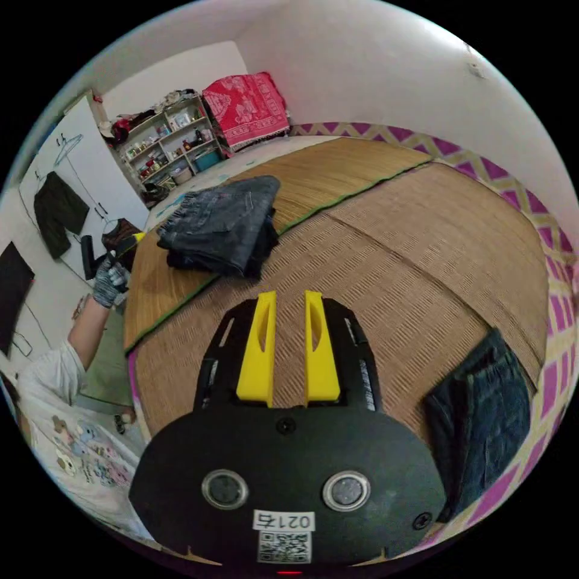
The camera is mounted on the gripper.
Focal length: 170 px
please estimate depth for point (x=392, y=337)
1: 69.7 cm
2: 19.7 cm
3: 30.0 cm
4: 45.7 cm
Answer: 3
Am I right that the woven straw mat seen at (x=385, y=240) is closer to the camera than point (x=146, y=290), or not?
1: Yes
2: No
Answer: 1
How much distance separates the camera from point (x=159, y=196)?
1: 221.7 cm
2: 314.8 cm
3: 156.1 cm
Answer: 3
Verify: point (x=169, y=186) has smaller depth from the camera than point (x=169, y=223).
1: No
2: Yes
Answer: 1
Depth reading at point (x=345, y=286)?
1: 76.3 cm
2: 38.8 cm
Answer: 2
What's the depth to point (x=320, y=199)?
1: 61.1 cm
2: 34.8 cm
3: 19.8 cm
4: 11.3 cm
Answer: 1
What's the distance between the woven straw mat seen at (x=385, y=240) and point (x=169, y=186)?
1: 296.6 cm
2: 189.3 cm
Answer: 1
